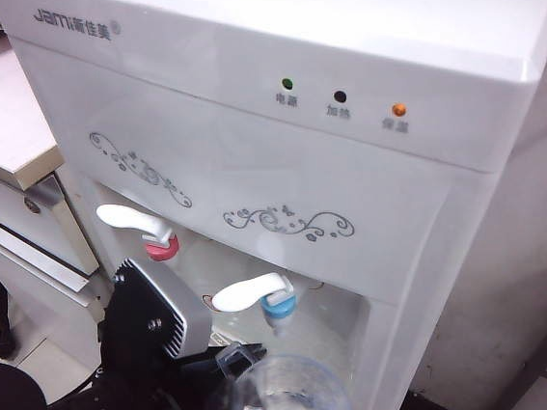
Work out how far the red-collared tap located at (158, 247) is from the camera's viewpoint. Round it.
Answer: That's 13 inches.
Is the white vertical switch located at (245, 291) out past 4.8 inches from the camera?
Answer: yes
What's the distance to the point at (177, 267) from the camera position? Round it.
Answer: About 14 inches from the camera.
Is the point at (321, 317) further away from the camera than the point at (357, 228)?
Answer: yes
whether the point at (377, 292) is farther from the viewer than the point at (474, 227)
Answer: yes
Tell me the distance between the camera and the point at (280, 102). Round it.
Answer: Somewhere near 8 inches.
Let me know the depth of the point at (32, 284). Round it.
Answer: Its depth is about 27 inches.
